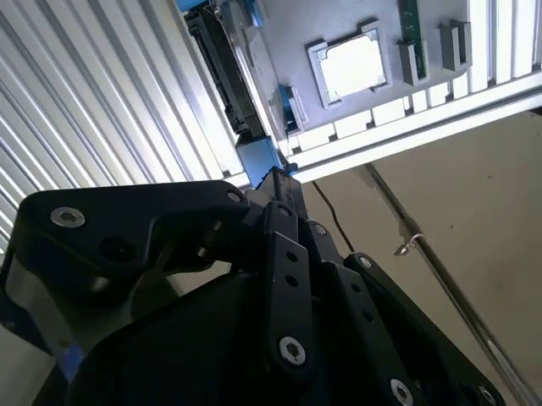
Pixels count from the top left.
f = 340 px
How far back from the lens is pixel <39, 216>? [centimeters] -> Roughly 6.9 centimeters.
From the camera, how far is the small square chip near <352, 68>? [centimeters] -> About 29.4 centimeters from the camera.
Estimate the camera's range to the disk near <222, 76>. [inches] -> Depth: 6.6 inches.
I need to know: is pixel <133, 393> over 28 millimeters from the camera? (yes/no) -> yes
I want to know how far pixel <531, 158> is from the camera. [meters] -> Its depth is about 1.203 meters.
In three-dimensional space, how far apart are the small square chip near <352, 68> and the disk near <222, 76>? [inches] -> Close to 6.7 inches.
